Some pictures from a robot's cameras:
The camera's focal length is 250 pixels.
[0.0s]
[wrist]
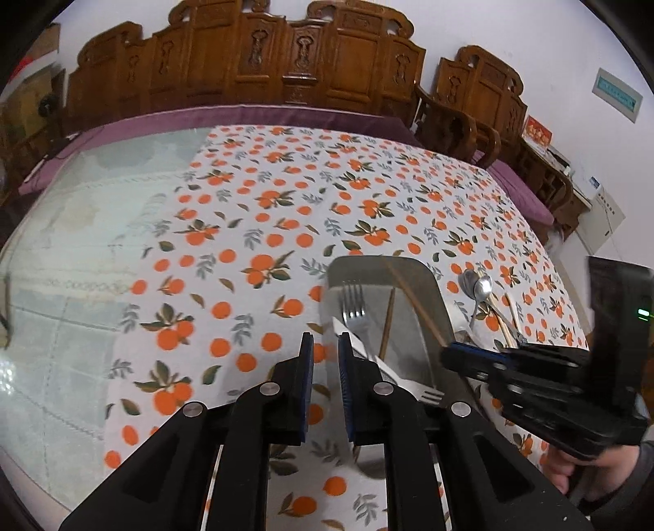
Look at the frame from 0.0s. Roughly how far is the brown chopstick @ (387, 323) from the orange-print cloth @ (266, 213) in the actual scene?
They're about 22.5 centimeters apart.
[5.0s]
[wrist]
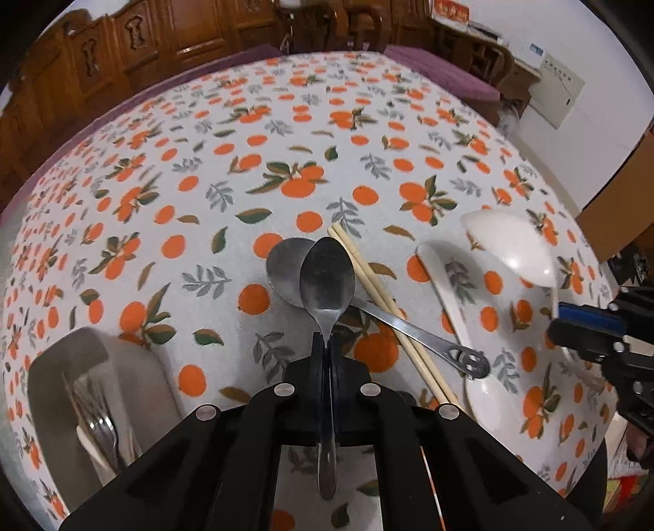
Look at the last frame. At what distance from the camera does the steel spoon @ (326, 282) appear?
13.1 centimeters from the camera.
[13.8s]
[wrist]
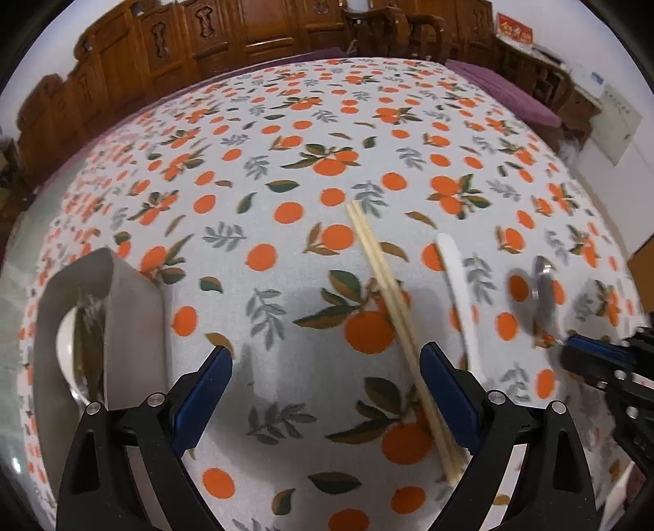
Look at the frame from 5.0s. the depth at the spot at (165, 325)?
14.5 centimeters or so.
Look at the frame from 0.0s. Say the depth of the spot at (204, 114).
That's 82.2 centimeters.
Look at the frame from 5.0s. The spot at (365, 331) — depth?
Roughly 15.1 centimeters.
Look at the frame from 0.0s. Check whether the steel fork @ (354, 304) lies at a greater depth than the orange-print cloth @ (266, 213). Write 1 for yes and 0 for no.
0
